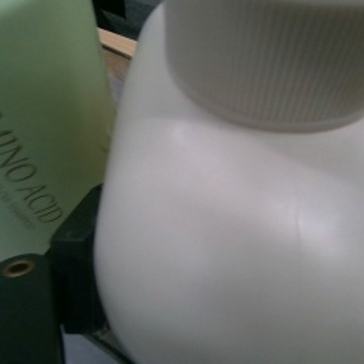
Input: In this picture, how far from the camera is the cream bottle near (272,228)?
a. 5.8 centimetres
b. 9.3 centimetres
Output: a
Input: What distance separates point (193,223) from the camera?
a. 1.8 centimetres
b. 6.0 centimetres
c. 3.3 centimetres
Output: b
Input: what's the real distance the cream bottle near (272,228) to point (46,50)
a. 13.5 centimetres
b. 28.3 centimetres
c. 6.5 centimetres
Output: c
